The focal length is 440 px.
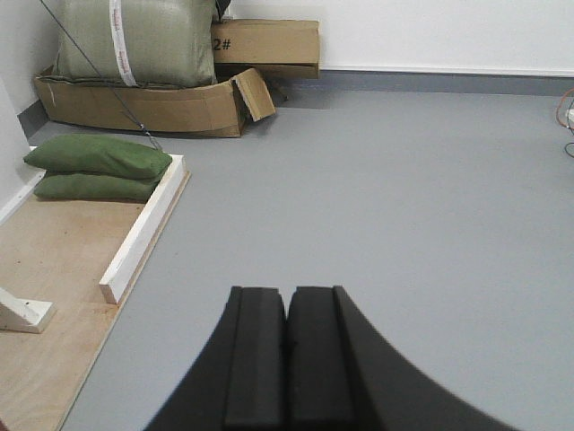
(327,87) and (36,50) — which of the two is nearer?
(36,50)

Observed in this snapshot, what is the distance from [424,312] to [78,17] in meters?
1.670

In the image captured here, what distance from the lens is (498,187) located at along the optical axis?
1.680m

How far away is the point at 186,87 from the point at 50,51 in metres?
0.796

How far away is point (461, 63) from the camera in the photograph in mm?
2262

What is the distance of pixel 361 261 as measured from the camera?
138.0cm

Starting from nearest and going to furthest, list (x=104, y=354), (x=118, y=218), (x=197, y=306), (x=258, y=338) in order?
(x=258, y=338) → (x=104, y=354) → (x=197, y=306) → (x=118, y=218)

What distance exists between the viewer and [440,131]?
80.05 inches

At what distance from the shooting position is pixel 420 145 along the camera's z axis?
1.942m

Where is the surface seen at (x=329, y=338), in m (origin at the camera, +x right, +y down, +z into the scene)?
(0.011, 0.036, 0.115)

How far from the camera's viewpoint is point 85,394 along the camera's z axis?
104.8cm

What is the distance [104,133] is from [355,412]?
7.168 ft

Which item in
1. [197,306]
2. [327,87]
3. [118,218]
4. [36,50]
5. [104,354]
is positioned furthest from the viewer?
[327,87]

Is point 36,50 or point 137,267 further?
point 36,50

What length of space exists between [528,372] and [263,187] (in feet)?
3.383

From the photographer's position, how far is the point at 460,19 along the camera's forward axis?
213.5cm

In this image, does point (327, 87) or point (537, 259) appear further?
point (327, 87)

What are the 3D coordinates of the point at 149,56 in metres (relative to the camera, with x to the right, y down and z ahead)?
(-0.544, -0.578, 1.778)

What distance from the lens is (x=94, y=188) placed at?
158.8cm

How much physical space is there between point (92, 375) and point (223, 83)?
1216mm

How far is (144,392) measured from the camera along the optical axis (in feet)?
3.449

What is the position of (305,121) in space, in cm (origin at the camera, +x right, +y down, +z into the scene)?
(9.2, -38.3, 213.7)

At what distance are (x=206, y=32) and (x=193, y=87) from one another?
0.798ft
